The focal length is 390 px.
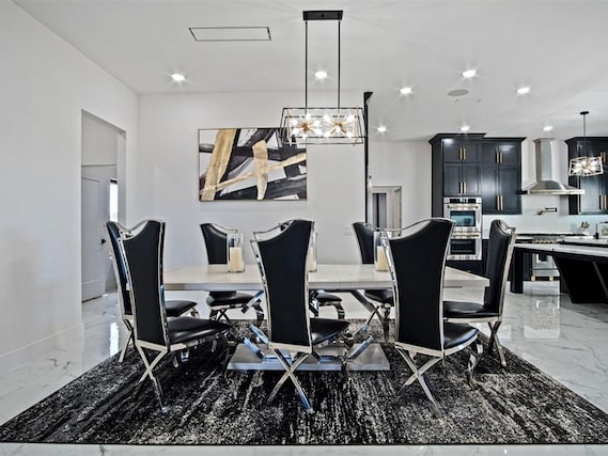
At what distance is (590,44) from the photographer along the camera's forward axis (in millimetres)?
3694

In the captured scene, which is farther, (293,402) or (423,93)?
(423,93)

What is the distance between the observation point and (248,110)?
5.10 m

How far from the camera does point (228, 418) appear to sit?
2.09m

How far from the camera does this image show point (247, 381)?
2.58 meters

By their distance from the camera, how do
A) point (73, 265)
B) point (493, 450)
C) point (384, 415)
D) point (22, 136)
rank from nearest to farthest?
point (493, 450)
point (384, 415)
point (22, 136)
point (73, 265)

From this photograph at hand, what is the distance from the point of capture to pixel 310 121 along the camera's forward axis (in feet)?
11.1

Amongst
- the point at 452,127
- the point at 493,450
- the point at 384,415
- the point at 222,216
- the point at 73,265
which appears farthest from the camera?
the point at 452,127

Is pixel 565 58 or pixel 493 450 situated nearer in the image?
pixel 493 450

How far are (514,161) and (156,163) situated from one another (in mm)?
6636

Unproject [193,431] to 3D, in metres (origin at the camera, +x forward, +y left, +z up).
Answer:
(1.96, 0.55, -1.02)

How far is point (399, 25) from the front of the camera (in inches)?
132

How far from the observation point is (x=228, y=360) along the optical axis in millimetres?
2939

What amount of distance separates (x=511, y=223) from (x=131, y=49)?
740cm

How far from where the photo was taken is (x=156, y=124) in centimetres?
518

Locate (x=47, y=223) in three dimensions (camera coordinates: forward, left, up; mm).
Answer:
(3398, 2219, 37)

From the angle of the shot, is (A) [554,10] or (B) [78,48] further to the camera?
(B) [78,48]

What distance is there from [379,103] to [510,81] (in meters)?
1.66

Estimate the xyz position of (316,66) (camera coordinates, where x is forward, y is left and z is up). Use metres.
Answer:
(4.22, -0.14, 1.76)

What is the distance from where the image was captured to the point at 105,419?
210 cm

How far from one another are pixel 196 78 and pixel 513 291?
18.0 ft

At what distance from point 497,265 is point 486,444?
128 cm

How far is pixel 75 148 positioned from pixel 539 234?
8.00m
